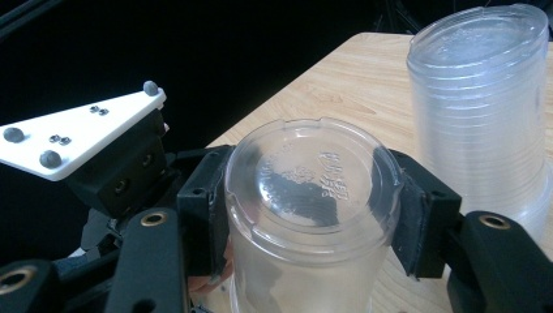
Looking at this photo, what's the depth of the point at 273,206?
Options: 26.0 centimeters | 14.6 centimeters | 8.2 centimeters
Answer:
8.2 centimeters
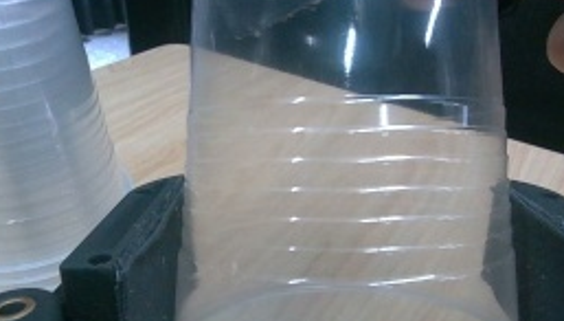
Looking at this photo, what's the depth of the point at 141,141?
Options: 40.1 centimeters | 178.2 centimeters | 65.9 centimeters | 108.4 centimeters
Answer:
40.1 centimeters
